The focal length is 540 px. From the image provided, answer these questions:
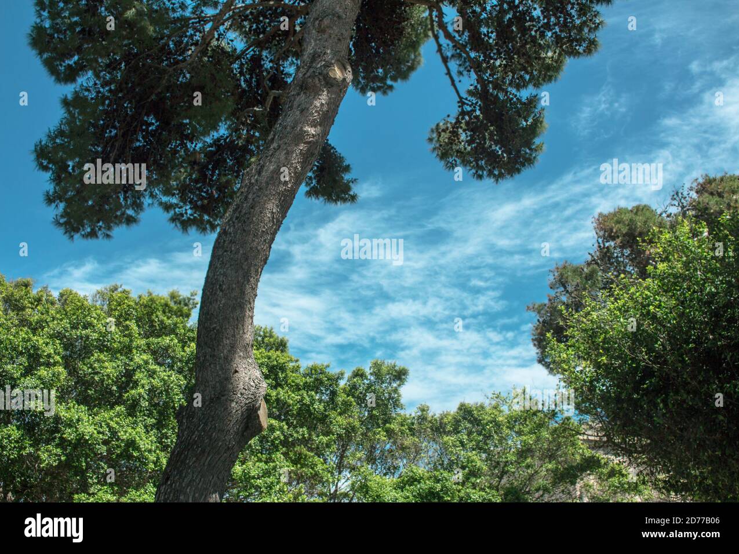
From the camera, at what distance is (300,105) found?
6199 millimetres

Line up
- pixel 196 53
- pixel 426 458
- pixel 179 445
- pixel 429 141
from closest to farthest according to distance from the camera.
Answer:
pixel 179 445 < pixel 196 53 < pixel 429 141 < pixel 426 458

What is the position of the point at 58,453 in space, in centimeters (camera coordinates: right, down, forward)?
(-804, 457, 1401)

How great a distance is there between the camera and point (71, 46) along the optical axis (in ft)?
27.7

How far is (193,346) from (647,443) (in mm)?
14199

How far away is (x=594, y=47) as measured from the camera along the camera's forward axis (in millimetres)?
10682

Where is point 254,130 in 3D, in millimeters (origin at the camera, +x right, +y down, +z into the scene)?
(-2190, -2792, 10308)

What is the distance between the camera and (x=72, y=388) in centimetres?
1588

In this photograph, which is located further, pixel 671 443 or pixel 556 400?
pixel 556 400

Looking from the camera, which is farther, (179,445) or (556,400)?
(556,400)

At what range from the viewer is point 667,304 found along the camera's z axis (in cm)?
1003

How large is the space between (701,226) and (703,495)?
5200 mm

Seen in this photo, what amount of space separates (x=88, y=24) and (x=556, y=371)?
12.4 m

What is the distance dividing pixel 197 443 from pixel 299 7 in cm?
738

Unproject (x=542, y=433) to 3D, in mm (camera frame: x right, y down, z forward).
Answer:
(5744, 5198, 17863)

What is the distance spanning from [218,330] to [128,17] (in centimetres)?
605

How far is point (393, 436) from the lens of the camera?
23.0 m

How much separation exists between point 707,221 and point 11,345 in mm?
22149

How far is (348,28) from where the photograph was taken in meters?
6.94

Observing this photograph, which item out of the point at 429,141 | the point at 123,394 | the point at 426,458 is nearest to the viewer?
the point at 429,141

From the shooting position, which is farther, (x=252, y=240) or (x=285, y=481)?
(x=285, y=481)

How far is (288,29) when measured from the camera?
9.63 meters
